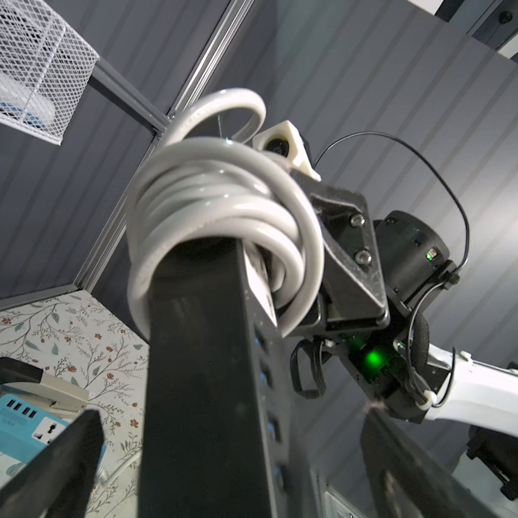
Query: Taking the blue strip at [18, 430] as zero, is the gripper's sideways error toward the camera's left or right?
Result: right
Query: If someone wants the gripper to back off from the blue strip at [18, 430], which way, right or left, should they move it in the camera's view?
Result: right
